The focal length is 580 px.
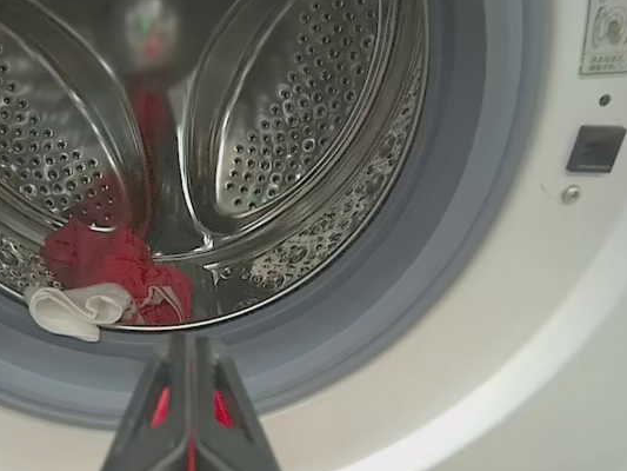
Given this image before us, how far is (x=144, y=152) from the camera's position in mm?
558

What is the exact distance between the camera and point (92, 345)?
11.63 inches

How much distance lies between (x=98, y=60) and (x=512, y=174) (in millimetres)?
402

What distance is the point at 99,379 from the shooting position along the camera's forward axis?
0.271 metres

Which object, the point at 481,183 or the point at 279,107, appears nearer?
the point at 481,183

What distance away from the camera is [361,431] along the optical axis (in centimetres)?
30.9

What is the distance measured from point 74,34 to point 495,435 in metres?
0.455

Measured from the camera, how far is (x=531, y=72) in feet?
0.753

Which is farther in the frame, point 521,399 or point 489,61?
point 521,399

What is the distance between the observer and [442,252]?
26.2 centimetres

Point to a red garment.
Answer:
(106,256)

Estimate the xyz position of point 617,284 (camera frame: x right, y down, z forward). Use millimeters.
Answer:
(131, 22, 278)

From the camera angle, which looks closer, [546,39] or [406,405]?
[546,39]

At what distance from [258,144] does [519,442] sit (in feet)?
1.114

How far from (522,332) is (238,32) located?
13.50 inches

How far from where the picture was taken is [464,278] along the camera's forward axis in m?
0.275

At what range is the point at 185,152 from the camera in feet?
1.820

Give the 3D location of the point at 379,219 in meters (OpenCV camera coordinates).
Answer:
(0.031, -0.007, 0.289)
